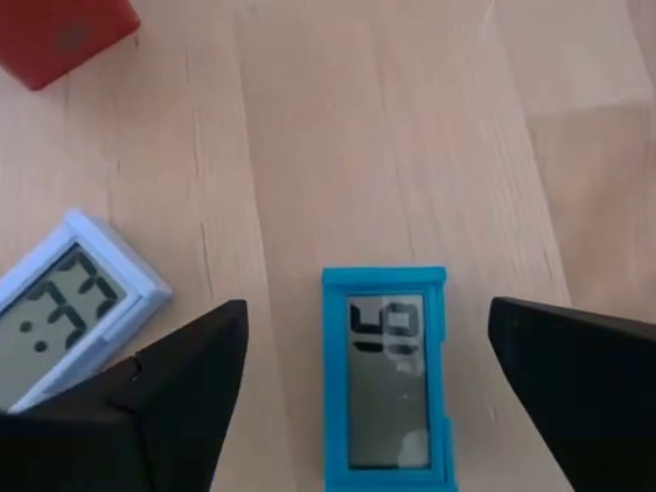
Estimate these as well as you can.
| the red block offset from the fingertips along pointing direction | 49 millimetres |
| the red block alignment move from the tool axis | 100 millimetres to the left, 68 millimetres up |
